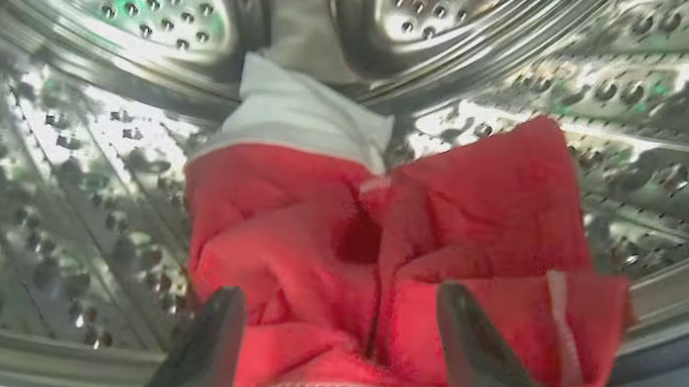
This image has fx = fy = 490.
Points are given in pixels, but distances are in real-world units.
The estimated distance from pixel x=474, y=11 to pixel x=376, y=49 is 7.5cm.
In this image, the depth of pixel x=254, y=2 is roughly 36.5cm.
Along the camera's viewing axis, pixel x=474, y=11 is 36.0cm out.
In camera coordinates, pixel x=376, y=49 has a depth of 39.0cm.
